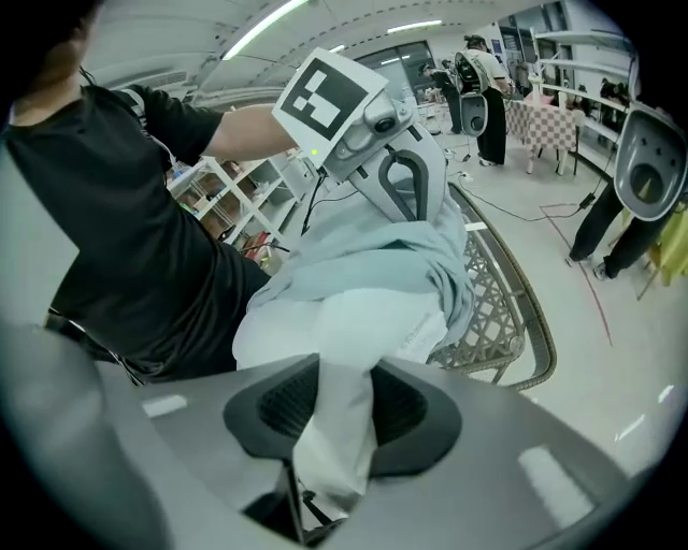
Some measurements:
the spot at (x=304, y=213) distance from viewpoint - 257.5cm
distance from the spot at (x=478, y=347) to the spot at (x=304, y=213) - 277.2cm
spatial distance the spot at (x=338, y=163) to the spot at (x=264, y=243) - 223.0cm
